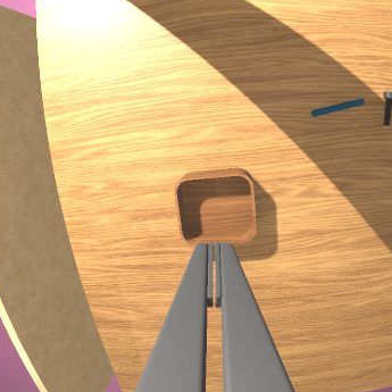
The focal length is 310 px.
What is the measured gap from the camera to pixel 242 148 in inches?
16.62

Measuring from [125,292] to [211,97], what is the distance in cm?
34.7

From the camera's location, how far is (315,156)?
1.349 ft

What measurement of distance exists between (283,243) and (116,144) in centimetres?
28.8

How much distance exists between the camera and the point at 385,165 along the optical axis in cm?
39.9

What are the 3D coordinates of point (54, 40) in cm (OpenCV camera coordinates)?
(-22.1, -24.1, 41.1)

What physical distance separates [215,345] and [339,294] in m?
0.237

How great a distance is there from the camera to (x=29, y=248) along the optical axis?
0.484 metres

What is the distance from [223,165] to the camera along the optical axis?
0.432 metres

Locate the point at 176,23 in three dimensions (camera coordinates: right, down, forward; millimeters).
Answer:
(-29, -239, 386)

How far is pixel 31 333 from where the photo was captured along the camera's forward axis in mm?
448

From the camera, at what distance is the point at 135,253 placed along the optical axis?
0.487 m

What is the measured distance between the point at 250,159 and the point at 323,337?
0.346 meters

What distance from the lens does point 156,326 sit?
524 millimetres

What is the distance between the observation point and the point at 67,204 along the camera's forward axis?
1.578 ft

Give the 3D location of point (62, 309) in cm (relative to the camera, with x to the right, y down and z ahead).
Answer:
(-26.8, 22.4, 55.4)

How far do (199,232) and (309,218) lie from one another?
0.164m

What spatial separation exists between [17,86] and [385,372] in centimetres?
91.4
